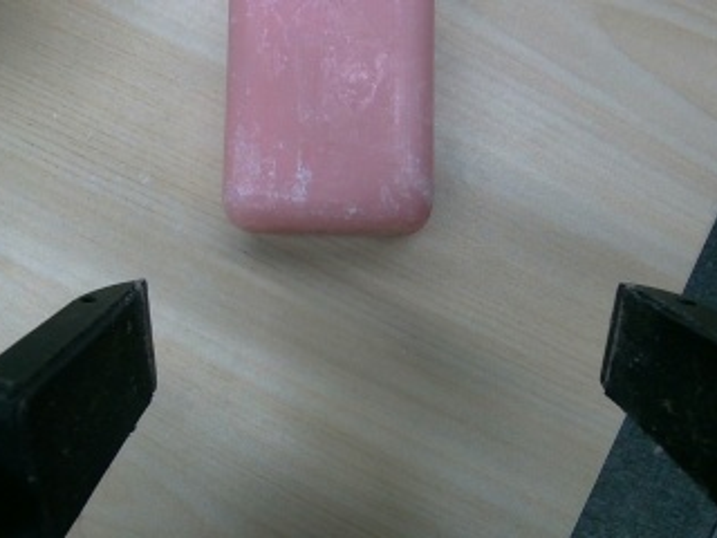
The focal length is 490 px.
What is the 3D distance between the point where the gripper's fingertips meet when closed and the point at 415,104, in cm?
4.7

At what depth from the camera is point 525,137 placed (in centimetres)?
14.9

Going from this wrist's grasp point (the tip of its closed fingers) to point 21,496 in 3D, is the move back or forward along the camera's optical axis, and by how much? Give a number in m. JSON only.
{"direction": "back", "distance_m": 0.055}

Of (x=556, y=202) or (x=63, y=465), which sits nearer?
(x=63, y=465)

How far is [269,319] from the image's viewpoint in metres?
0.145

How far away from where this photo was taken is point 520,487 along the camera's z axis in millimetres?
144

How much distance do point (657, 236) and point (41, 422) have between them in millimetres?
159

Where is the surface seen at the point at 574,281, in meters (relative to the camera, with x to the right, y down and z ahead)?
(0.064, 0.004, 0.147)

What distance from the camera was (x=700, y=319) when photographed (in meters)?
0.077

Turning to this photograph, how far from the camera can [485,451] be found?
0.144 meters

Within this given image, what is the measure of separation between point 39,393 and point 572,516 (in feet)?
0.474

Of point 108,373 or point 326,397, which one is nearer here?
point 108,373

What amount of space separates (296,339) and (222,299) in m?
0.025

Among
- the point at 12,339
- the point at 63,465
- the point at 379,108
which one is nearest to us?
the point at 63,465

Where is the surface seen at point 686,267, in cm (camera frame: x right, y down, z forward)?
(9.7, 0.0, 14.8)

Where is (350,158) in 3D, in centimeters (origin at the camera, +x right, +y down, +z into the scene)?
(-0.2, -2.6, 11.5)

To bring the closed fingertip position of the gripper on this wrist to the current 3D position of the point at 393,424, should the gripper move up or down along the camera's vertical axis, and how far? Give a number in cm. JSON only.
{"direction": "down", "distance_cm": 4.0}

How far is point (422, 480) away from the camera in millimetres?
144

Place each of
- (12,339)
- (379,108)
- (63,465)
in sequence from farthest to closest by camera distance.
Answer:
(12,339) → (379,108) → (63,465)

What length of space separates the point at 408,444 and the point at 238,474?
51 millimetres

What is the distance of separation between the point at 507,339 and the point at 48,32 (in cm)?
17.0

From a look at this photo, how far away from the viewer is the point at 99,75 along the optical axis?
0.147 meters

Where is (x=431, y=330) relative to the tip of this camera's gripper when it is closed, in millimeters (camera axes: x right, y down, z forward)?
(18, 12, 33)

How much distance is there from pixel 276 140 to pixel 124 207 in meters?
0.061

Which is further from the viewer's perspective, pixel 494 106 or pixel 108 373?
pixel 494 106

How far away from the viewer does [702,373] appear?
7.4cm

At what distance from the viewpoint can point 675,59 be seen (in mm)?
151
